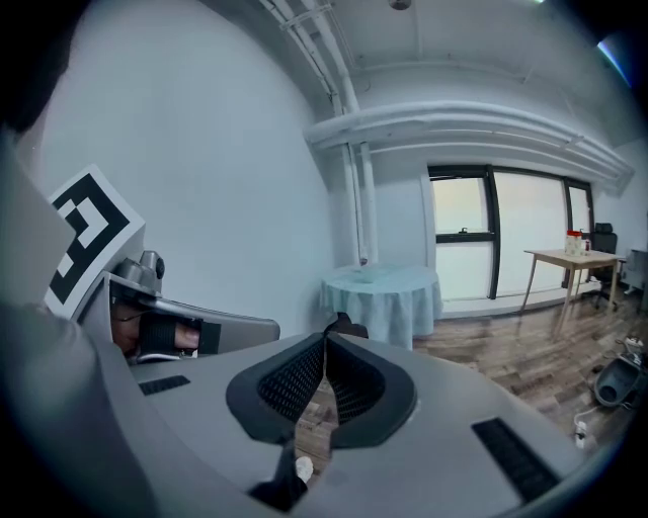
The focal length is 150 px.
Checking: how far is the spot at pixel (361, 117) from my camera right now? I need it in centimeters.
about 100.0 centimeters
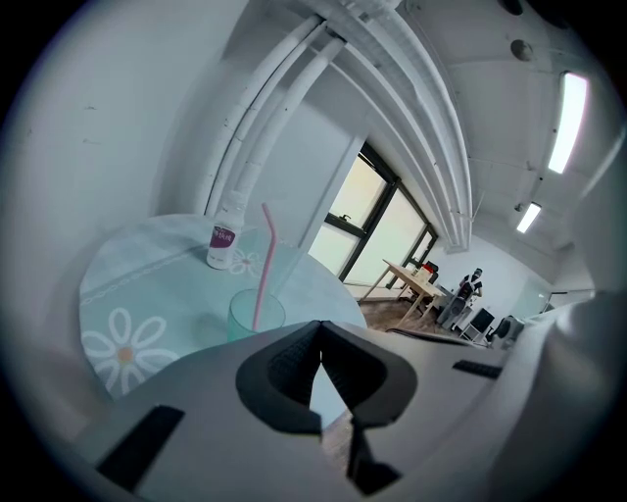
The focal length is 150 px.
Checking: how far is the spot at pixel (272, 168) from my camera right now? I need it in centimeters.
about 82.7 centimeters
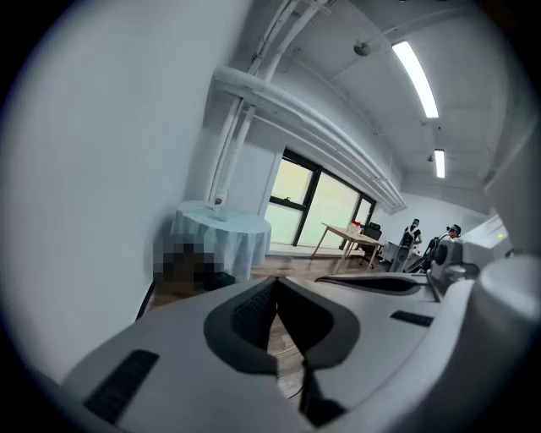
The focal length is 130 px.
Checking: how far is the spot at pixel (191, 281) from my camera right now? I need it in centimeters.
about 103.8 centimeters
